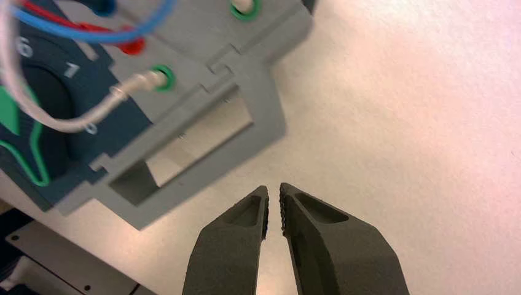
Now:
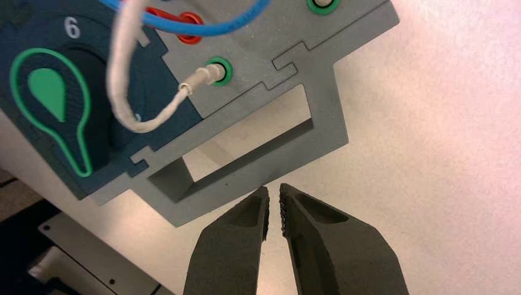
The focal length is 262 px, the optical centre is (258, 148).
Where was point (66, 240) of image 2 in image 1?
[39, 250]
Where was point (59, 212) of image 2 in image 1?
[31, 221]
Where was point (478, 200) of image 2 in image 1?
[411, 140]
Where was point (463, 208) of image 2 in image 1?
[399, 151]
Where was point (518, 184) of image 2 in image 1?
[443, 119]
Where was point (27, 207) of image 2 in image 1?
out of view
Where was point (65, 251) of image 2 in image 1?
[36, 260]
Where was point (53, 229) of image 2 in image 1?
[23, 239]
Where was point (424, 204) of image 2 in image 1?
[362, 152]
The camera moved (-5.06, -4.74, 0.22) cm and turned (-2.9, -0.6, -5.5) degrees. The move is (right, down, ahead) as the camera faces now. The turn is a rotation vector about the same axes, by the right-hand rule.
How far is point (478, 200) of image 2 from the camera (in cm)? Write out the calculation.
Match in image 1: (411, 140)
Lens distortion: small
With the camera's turn undone = (411, 140) rotated by (2.9, 0.6, 5.5) degrees = (416, 142)
Disparity in x = 416 - 478 = -62 px
Pixels from centre = 416 - 258 = 158 px
Depth = (focal length * move right - pixels from centre * move ahead) / disparity = (262 * (-5.06) - 158 * 0.22) / (-62) = (-1325.72 - 34.76) / (-62) = -1360.48 / (-62) = 21.9 cm
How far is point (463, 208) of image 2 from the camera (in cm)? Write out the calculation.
Match in image 1: (399, 151)
Lens distortion: small
With the camera's turn undone = (399, 151) rotated by (2.9, 0.6, 5.5) degrees = (402, 151)
Disparity in x = 402 - 463 = -61 px
Pixels from centre = 402 - 258 = 144 px
Depth = (focal length * move right - pixels from centre * move ahead) / disparity = (262 * (-5.06) - 144 * 0.22) / (-61) = (-1325.72 - 31.68) / (-61) = -1357.4 / (-61) = 22.3 cm
